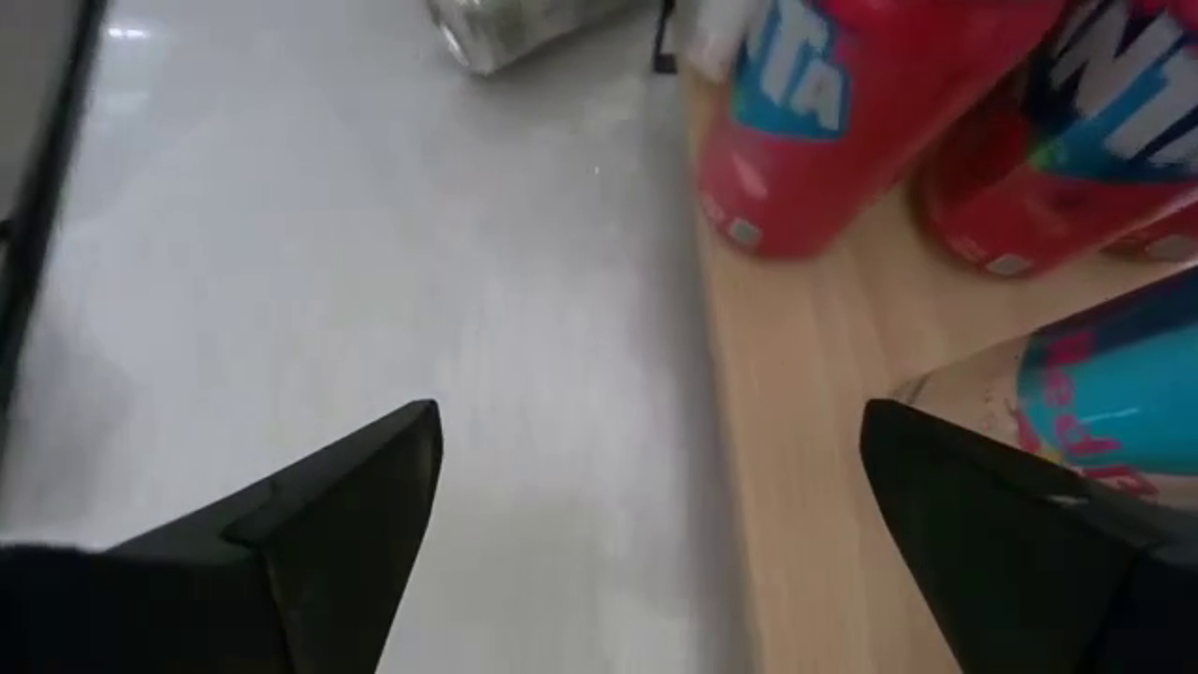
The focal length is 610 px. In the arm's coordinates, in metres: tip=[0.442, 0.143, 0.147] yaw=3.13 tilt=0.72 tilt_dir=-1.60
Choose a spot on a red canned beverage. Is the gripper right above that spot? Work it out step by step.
Red canned beverage: pixel (1058, 167)
Spot straight below the gripper: (612, 511)
Error right in the picture ≈ 0.126 m
Error up in the picture ≈ 0.089 m
Picture right, in the arm's axes = (cos(yaw), sin(yaw)) = (cos(3.13), sin(3.13)) = (-1.000, 0.012)
Picture up, in the arm's axes = (-sin(yaw), cos(yaw)) = (-0.012, -1.000)
Move = error right × picture right + error up × picture up = 0.126 × (-1.000, 0.012) + 0.089 × (-0.012, -1.000) = (-0.127, -0.087) m
New position = tip + move = (0.442, 0.143) + (-0.127, -0.087) = (0.315, 0.056) m
Distance to move = √((-0.127)² + (-0.087)²) = 0.154 m
Lined up (within 0.02 m)? 0.154 ≥ 0.02, so no
